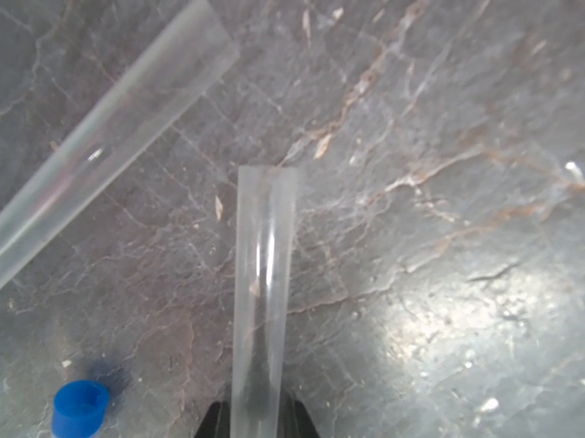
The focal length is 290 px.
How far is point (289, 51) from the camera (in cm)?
7.4
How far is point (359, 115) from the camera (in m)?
0.07
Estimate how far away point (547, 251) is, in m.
0.07
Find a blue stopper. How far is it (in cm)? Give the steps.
Position in the image: (80, 401)
Endpoints: (54, 408), (104, 413)
Span in pixels = √((104 − 54)² + (413 − 408)²) = 50 px
True span ≈ 1.6 cm
Depth = focal length × true span / span in pixels = 290 × 1.6 / 50 = 9.3 cm
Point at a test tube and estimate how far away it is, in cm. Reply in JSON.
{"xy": [191, 53], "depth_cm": 7.8}
